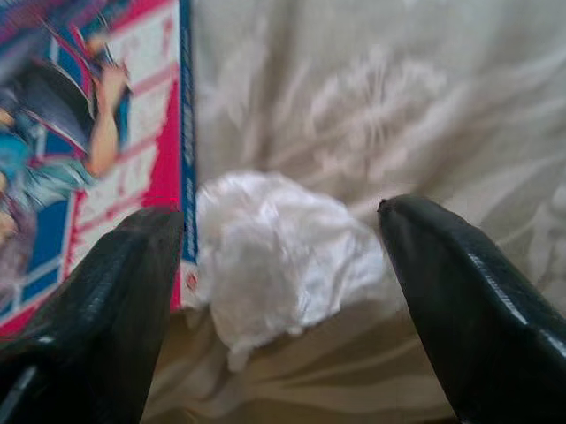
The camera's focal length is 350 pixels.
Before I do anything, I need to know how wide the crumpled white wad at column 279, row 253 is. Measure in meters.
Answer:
Approximately 0.060 m.
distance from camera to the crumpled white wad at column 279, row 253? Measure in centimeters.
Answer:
Looks like 12.1 cm.
